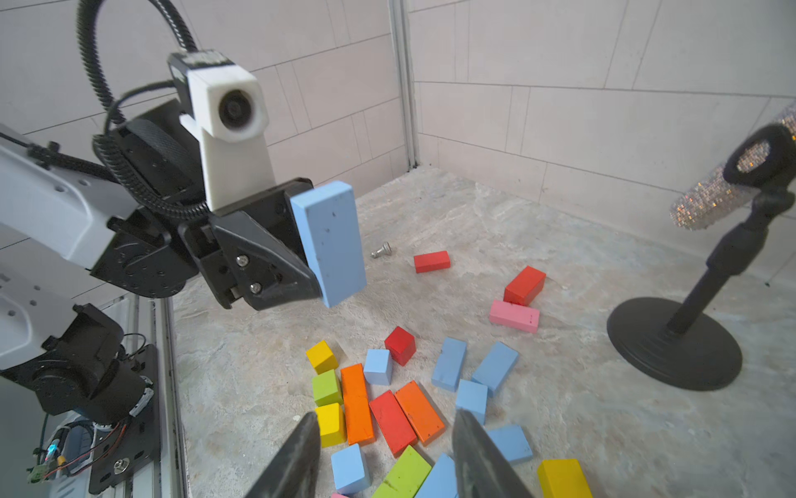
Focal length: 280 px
Q: Consider two claims. First: the blue block at (324, 208) is farther from the lens than the green brick at (410, 471). Second: the green brick at (410, 471) is farther from the lens than the blue block at (324, 208). Which one is wrong, the second claim or the first claim?
A: The first claim
Q: If this were one lens of a stereo pair, which would show the larger disparity between left and right images: the blue block at (324, 208) or the green brick at (410, 471)?
A: The blue block
